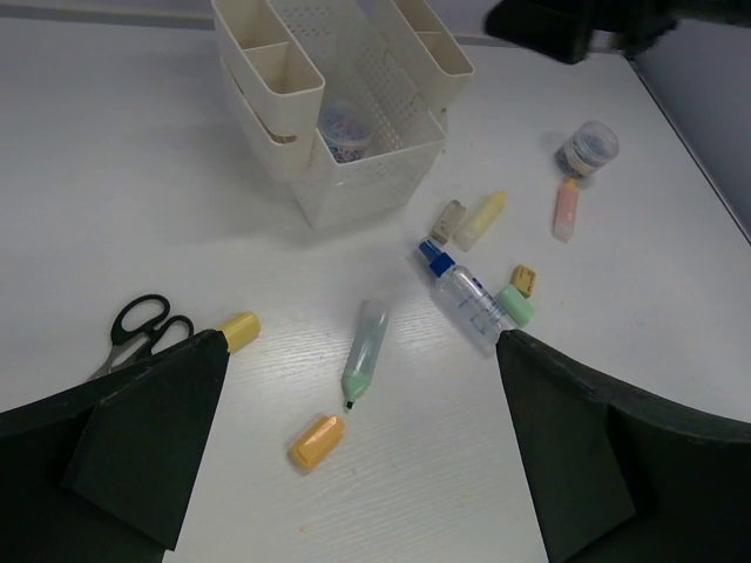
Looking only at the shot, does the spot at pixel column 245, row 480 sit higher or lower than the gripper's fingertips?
The spot at pixel column 245, row 480 is lower in the shot.
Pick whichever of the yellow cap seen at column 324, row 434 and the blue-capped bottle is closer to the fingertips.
Nearer: the yellow cap
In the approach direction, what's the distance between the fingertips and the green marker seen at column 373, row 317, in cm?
The green marker: 16.4 cm.
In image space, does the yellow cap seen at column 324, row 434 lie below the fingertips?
Yes.
